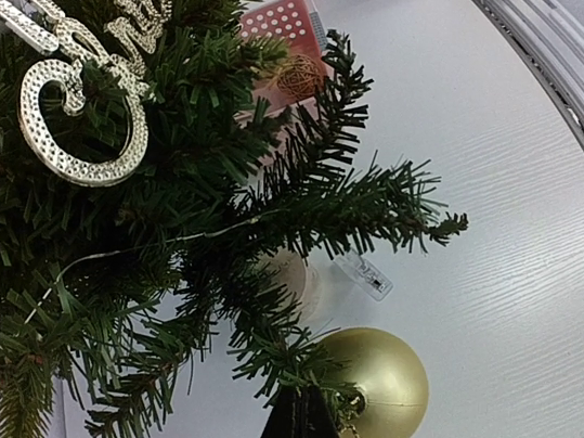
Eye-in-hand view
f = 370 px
Query: For the log: distance between the surface at (569, 326) and the surface at (357, 217)? Answer in centimetres. Roughly is fine. Leave out the unit.
Result: 26
Query: For the log: distance between the surface at (158, 217) and the surface at (178, 165)? Answer in centimetres. Roughly is fine. Leave out the unit.
Result: 2
Query: For the log: distance between the surface at (126, 158) and the surface at (203, 67)? Answer in centimetres. Roughly is fine. Leave out the unit.
Result: 3
Query: Could you check which is nearer to the camera, the surface at (357, 217) or the surface at (158, 217)?
Result: surface at (158, 217)
Query: From this vantage point, how far off is the surface at (178, 165)? Answer in centimetres. Roughly is fine. Leave out the unit.
Result: 9
